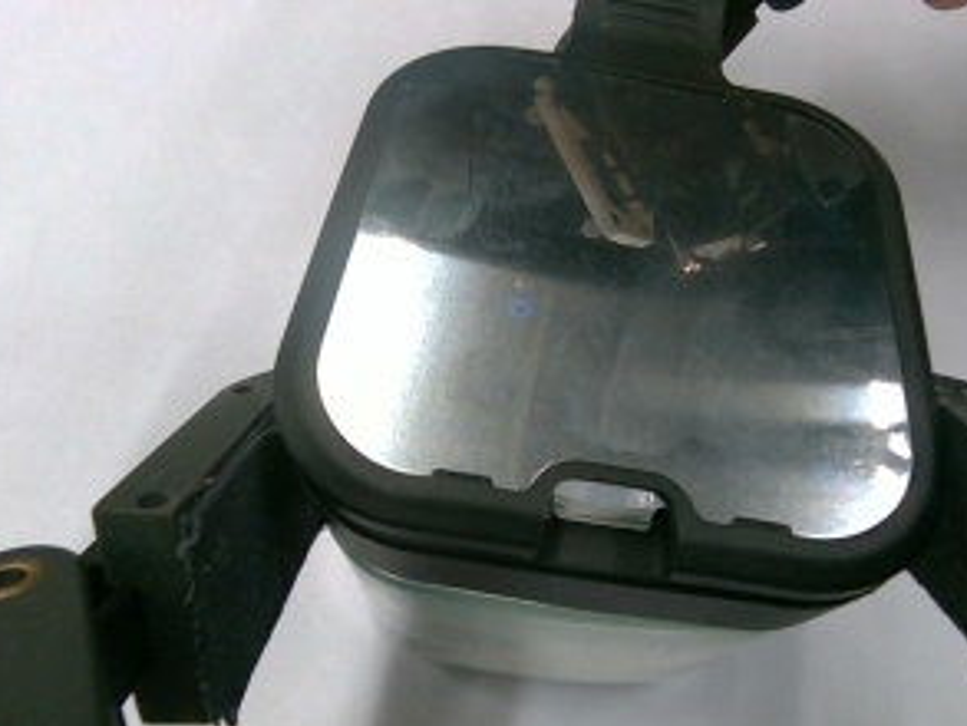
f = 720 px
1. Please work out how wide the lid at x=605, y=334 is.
Probably around 7 centimeters.
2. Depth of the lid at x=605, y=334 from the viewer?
Depth: 8 centimeters.
